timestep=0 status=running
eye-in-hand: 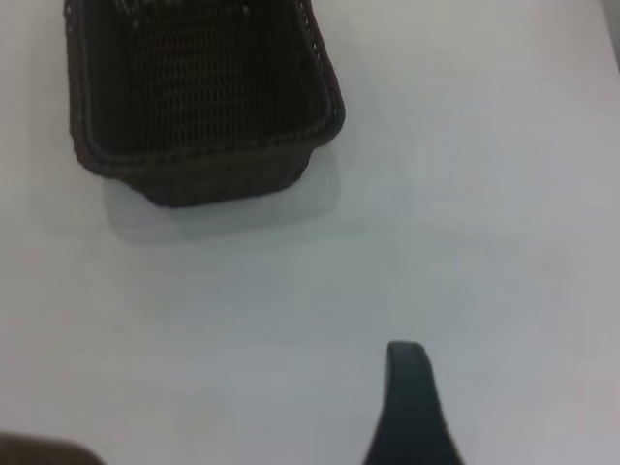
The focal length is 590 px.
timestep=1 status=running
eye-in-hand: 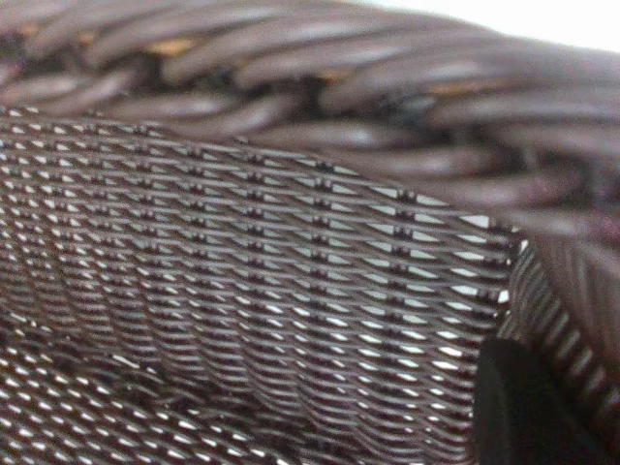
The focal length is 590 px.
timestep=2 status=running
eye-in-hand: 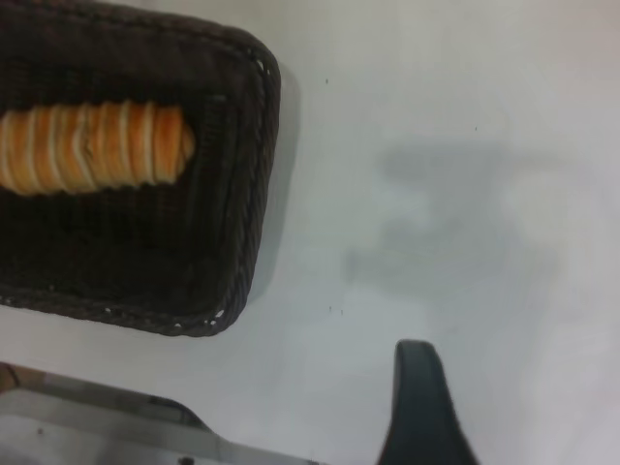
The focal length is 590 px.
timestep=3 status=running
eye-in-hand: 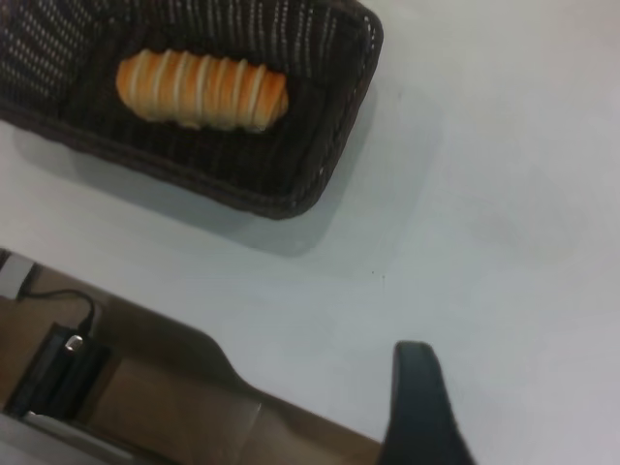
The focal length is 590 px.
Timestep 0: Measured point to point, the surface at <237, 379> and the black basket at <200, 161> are 16 cm apart.
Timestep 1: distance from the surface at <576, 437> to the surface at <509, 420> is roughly 1 cm
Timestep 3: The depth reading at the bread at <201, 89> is 49 cm.
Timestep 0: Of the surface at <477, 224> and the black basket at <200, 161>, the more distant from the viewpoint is the surface at <477, 224>.
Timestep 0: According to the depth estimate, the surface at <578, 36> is 65 cm from the camera.
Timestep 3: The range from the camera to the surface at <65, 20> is 53 cm.
